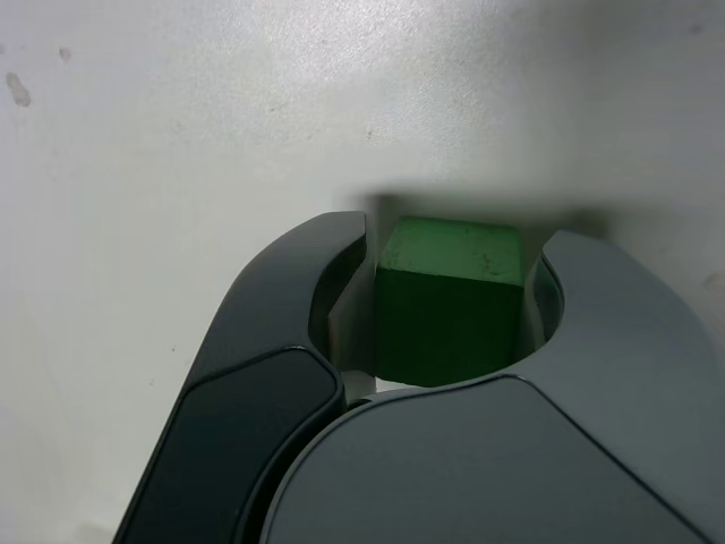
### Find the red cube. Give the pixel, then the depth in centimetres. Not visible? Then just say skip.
skip

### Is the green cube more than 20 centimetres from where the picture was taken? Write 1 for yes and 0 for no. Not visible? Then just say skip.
0

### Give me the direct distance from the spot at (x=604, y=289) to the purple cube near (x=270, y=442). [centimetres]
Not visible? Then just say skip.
skip

